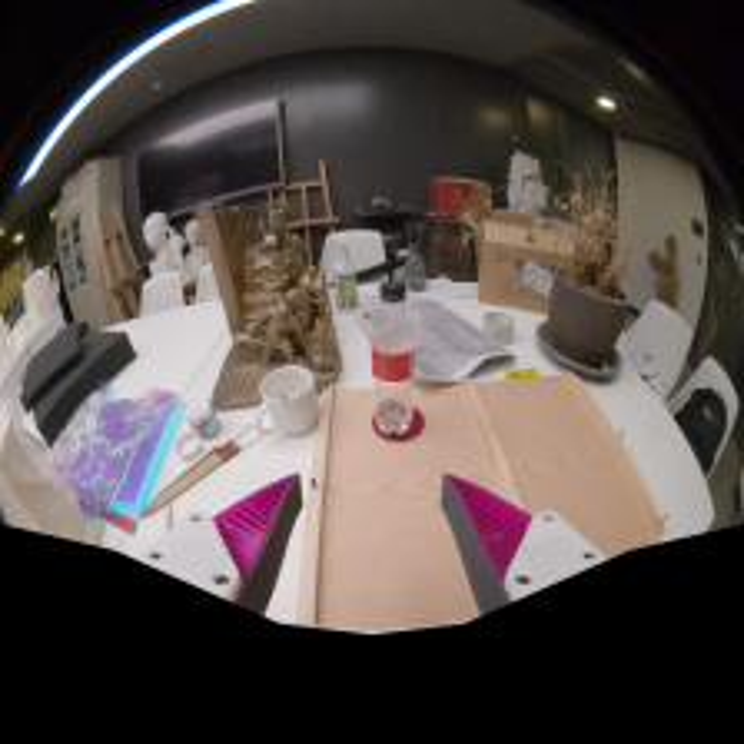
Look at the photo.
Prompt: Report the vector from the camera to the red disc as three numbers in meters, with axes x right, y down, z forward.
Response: (0.073, 0.090, 0.482)

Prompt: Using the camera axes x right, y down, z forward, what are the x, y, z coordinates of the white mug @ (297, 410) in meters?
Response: (-0.118, 0.062, 0.436)

